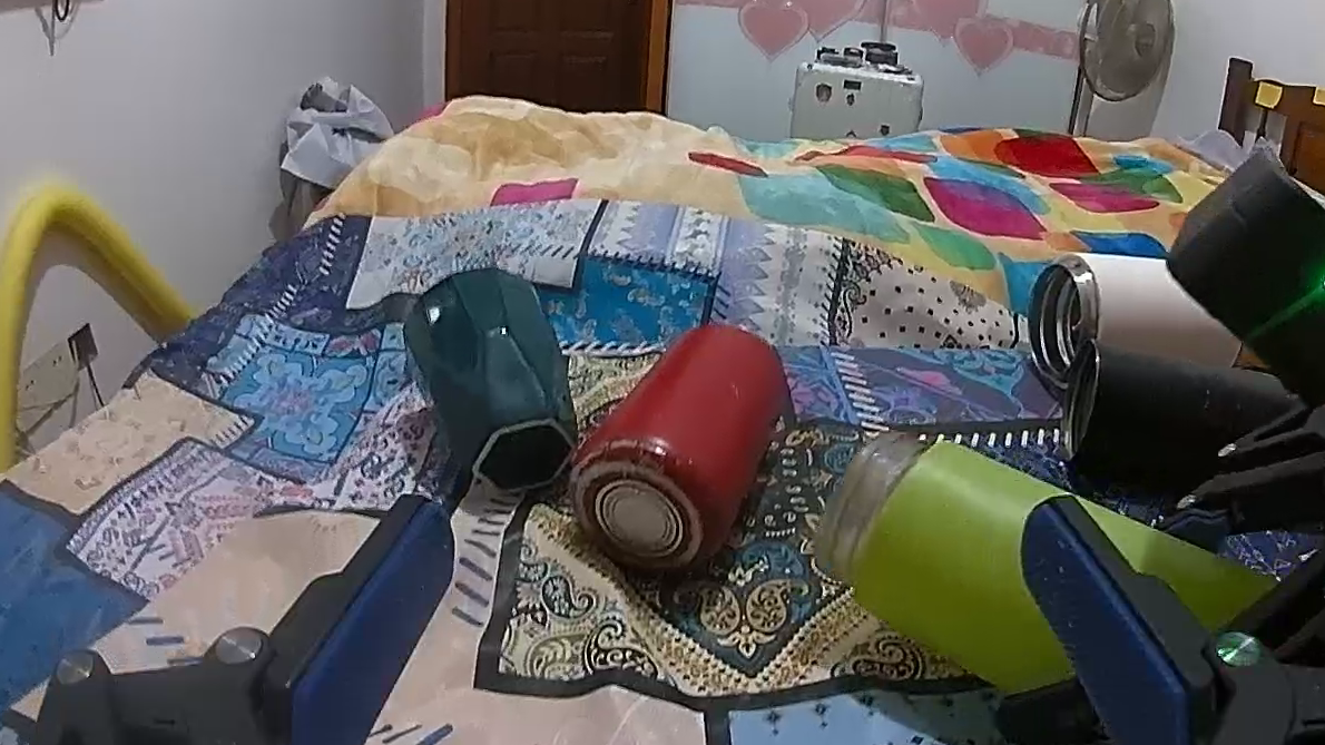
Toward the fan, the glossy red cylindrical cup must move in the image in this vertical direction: up.
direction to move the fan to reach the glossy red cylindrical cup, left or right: left
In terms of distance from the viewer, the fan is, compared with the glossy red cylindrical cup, farther.
